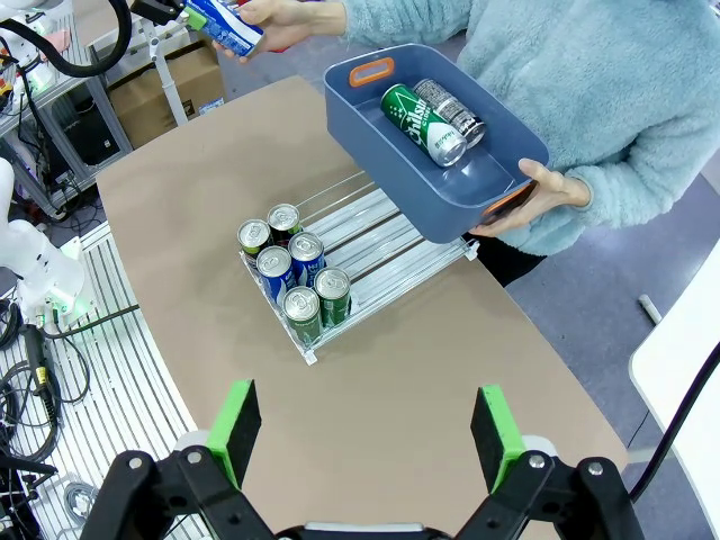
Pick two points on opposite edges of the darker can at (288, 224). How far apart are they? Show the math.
Real span: about 4.9 cm
Edges: (270, 227), (300, 223)
Apparent span = sqrt((300 - 270)^2 + (227 - 223)^2) = 30 px
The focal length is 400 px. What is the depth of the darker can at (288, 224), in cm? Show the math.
Distance from the camera = focal length * real span / apparent span = 400 * 4.9 / 30 = 65.3 cm
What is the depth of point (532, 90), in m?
0.532
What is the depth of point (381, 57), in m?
0.535
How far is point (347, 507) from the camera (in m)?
0.564
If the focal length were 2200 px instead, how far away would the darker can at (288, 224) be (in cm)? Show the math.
Distance from the camera = focal length * real span / apparent span = 2200 * 4.9 / 30 = 359.3 cm
